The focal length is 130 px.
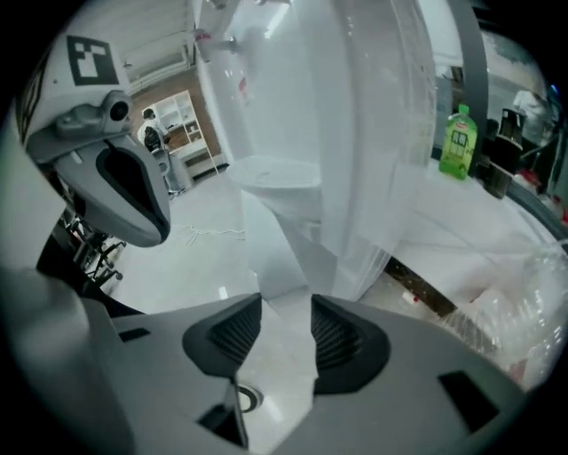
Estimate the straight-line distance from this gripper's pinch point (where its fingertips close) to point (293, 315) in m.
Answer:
0.413

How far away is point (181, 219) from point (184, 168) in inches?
63.86

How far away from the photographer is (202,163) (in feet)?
8.579

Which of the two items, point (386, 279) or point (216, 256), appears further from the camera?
point (216, 256)

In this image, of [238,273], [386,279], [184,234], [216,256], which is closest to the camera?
[386,279]

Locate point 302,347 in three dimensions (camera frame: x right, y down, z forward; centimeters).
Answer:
(5.9, 38.3, 33.7)

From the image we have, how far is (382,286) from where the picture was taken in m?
0.416

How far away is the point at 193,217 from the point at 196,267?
70.9 cm

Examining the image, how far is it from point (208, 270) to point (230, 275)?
0.155 meters

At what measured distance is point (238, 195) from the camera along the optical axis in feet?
4.302

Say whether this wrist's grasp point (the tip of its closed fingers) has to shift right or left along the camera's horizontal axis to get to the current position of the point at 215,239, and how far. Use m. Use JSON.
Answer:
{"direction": "left", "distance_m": 0.451}

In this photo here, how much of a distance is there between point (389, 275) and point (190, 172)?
362.7 cm

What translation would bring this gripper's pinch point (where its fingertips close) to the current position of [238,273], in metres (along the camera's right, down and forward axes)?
(-0.211, 0.167, 0.498)

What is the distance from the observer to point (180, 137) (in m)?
2.055

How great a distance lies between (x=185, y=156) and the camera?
2.008m

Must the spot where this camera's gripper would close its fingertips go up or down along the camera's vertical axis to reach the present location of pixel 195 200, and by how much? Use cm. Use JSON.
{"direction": "up", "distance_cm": 41.1}

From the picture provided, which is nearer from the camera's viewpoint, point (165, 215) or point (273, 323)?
point (165, 215)

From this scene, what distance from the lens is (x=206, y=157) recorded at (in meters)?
2.607

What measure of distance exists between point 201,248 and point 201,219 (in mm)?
425

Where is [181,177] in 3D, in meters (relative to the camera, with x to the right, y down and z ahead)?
(-1.931, -0.950, 2.071)

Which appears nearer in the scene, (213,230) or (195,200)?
(213,230)

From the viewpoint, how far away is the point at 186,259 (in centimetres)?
73.3

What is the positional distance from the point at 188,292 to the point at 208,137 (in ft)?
10.450

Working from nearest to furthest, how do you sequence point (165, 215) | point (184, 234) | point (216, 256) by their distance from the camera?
point (165, 215) < point (216, 256) < point (184, 234)

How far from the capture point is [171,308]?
494 millimetres

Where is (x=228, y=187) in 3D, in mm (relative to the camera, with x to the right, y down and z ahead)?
(-716, -526, 1620)

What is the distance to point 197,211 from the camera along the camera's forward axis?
4.157 ft
